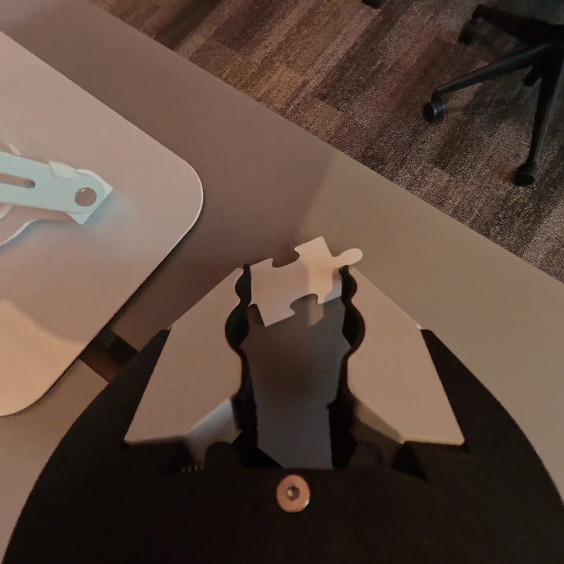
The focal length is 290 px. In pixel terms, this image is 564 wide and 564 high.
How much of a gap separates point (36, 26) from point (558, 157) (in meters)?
1.398

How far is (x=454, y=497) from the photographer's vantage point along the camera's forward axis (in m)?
0.048

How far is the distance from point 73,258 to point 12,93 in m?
0.120

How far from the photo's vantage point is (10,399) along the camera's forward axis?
0.148 metres

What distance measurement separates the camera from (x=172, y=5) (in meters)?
1.285

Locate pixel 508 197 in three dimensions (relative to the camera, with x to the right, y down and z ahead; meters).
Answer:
(0.782, -0.289, 0.955)

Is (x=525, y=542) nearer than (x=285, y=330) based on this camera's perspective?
Yes

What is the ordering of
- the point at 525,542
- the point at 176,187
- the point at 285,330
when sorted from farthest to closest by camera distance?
the point at 176,187 → the point at 285,330 → the point at 525,542

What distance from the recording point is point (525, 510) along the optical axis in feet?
0.153

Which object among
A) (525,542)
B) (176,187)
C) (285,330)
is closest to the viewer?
(525,542)

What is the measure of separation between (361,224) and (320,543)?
0.144 meters

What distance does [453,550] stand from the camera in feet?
0.131

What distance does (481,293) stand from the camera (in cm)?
14.5

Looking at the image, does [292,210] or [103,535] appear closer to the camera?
[103,535]

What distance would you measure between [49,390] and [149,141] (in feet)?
0.484

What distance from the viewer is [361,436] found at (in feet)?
0.227

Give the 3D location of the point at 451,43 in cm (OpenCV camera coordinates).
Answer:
(67.0, -93.4, 113.4)

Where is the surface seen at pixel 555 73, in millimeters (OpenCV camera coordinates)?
(836, -635, 859)

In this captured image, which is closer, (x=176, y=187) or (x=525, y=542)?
(x=525, y=542)

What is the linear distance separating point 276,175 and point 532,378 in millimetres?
173

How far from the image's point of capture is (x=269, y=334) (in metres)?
0.149

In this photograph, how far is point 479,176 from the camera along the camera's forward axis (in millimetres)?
983

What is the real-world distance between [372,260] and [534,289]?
3.36 inches
